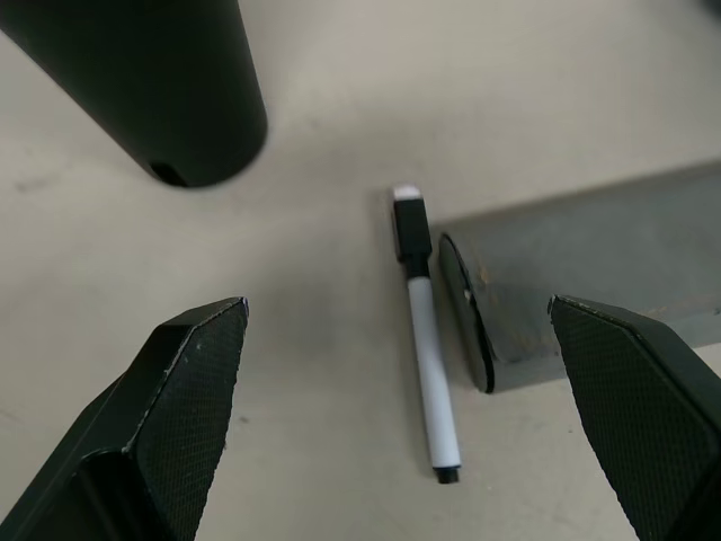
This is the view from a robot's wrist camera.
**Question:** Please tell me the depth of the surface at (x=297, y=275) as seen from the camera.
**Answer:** It's 18.1 cm away.

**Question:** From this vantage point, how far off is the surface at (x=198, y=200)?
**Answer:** 19.7 cm or so.

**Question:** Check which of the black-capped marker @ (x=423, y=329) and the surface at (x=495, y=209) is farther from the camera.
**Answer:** I think the surface at (x=495, y=209).

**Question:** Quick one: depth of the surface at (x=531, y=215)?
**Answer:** The depth is 15.7 cm.

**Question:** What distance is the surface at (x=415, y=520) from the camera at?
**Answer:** It's roughly 14.7 cm from the lens.

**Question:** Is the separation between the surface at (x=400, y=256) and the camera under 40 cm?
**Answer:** yes

